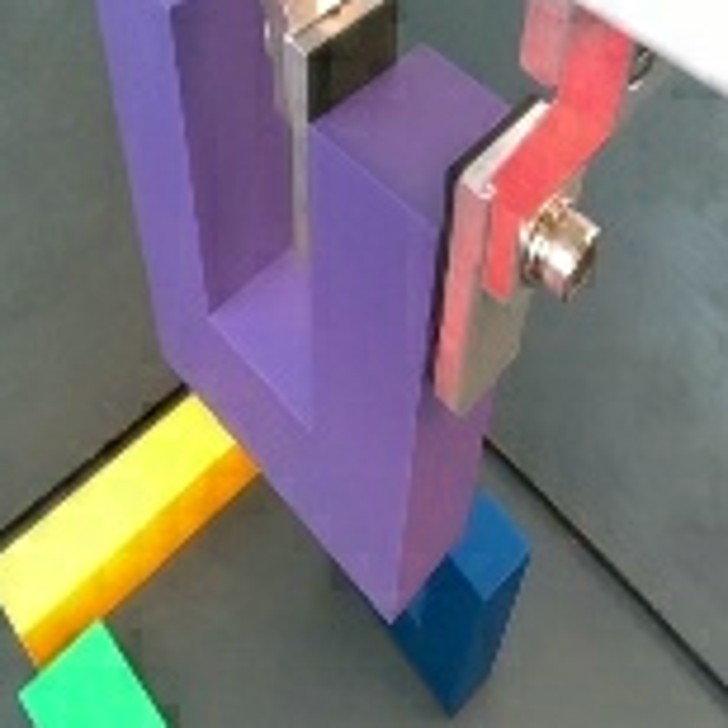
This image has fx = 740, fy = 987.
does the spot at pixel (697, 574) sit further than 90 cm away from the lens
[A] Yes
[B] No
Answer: [B] No
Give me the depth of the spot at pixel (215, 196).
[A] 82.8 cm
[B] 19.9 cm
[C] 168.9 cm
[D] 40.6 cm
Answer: [B] 19.9 cm
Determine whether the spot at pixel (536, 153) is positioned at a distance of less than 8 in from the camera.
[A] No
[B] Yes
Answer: [B] Yes
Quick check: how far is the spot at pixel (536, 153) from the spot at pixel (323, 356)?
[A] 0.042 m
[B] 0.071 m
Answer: [B] 0.071 m
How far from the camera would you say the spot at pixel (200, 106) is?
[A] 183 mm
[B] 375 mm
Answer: [A] 183 mm
